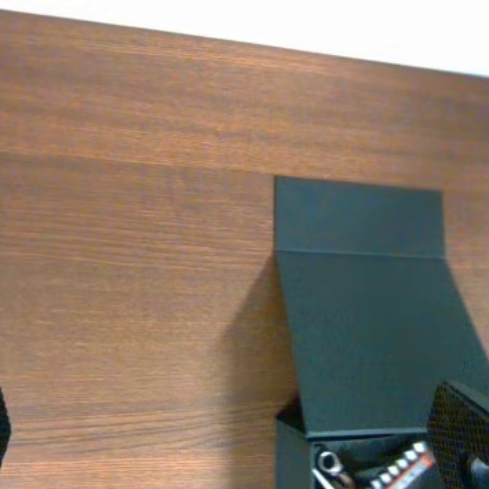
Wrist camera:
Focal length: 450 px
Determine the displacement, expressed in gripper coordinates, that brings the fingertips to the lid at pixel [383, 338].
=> right: 15.3 cm, down: 18.9 cm and forward: 27.1 cm
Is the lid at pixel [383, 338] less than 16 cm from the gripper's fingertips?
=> nope
